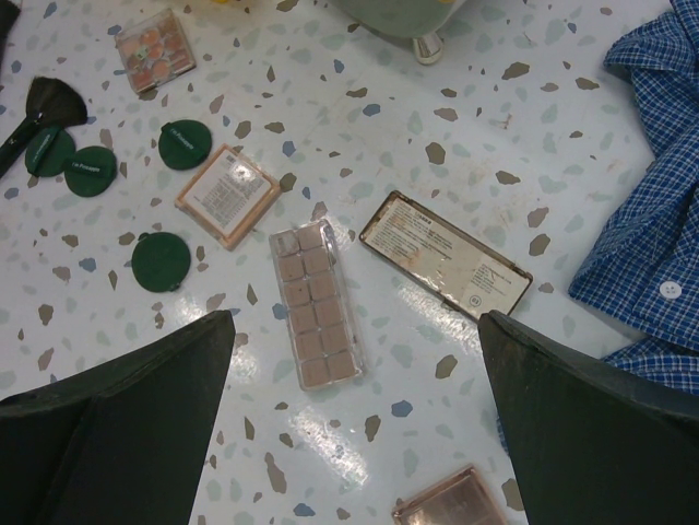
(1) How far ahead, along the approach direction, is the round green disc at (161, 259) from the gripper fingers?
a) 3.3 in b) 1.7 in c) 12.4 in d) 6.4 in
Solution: d
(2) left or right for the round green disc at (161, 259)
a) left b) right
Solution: a
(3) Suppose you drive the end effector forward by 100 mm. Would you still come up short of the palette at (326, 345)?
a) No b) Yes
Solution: a
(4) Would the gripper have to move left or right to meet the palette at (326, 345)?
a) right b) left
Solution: b
